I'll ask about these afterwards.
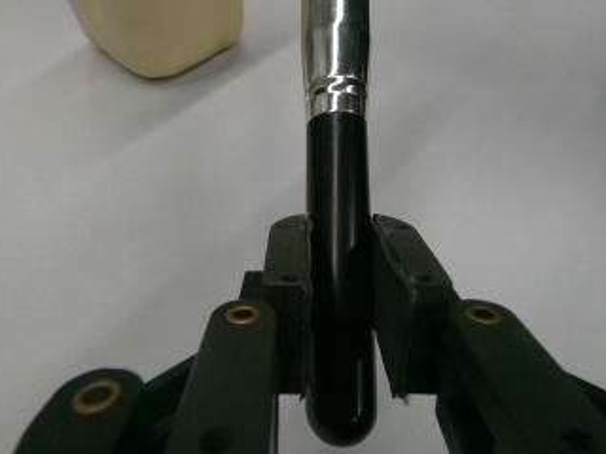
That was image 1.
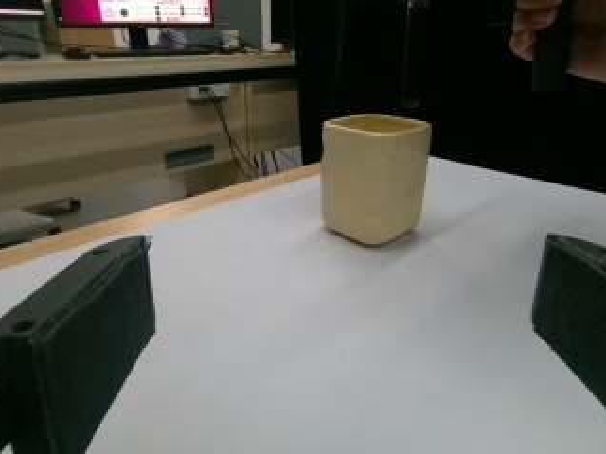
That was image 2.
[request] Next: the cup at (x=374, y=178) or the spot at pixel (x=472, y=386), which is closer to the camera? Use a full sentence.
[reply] Between the cup at (x=374, y=178) and the spot at pixel (x=472, y=386), the one closer to the camera is the spot at pixel (x=472, y=386).
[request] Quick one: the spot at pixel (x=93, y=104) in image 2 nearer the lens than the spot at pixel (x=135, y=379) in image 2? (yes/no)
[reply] no
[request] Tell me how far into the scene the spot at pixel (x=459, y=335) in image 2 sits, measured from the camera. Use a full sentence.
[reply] Along the camera's viewing axis, the spot at pixel (x=459, y=335) in image 2 is 0.280 m out.
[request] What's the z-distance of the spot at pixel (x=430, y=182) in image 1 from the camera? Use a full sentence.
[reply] The camera is separated from the spot at pixel (x=430, y=182) in image 1 by 0.210 m.
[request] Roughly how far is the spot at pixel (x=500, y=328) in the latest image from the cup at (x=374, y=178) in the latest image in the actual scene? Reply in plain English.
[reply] Straight-line distance, the spot at pixel (x=500, y=328) in the latest image to the cup at (x=374, y=178) in the latest image: 0.155 m.
